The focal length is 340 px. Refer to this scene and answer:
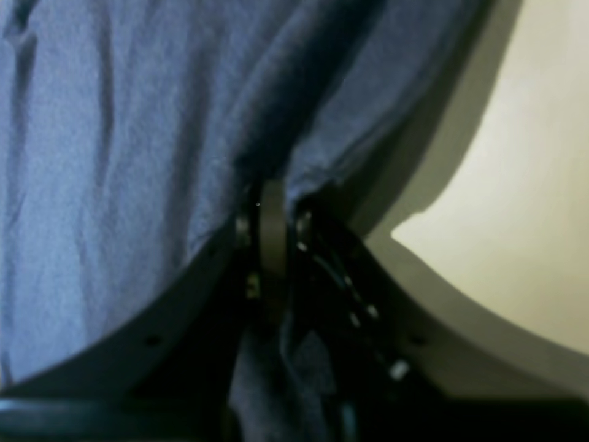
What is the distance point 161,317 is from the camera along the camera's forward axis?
6.4 cm

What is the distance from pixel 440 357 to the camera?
0.06 m

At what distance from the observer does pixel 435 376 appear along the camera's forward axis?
5.0 cm

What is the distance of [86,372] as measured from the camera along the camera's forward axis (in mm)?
51

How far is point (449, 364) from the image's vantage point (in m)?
0.05

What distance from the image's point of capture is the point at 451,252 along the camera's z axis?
9.4 cm

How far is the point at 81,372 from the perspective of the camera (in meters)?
0.05

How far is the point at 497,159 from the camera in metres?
0.09

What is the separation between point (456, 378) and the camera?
5.0 centimetres
